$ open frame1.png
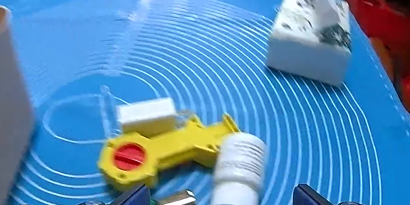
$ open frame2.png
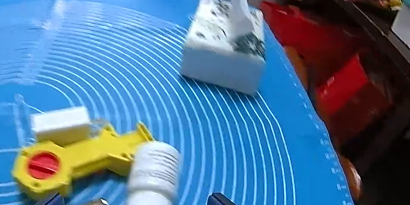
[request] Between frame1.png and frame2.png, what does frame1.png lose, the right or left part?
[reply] Right.
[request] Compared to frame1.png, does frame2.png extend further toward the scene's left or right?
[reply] Right.
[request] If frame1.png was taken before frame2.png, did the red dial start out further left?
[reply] No.
